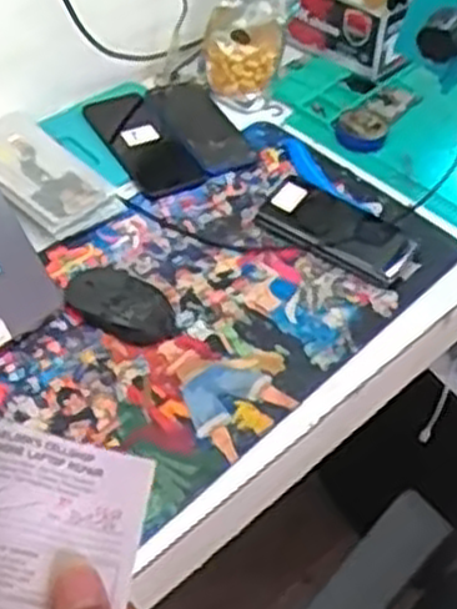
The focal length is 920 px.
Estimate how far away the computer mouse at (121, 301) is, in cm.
87.8
